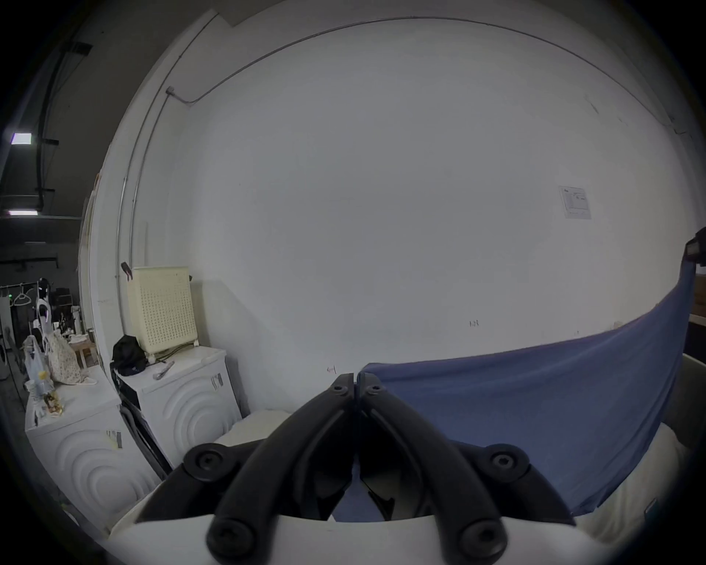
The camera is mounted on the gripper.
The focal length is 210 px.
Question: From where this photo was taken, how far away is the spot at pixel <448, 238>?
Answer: Around 768 mm.

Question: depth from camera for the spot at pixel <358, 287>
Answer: Around 874 mm.

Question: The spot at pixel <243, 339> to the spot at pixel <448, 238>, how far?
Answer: Around 1162 mm.

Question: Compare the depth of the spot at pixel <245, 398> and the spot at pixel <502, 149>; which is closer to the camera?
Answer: The spot at pixel <502, 149>.

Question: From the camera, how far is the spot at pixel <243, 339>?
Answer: Around 1065 mm.

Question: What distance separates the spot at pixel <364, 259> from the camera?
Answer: Around 861 mm.

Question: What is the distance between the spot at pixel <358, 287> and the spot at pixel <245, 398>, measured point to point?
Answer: Around 1042 mm.

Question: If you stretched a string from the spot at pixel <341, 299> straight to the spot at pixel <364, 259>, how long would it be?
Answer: Around 199 mm.

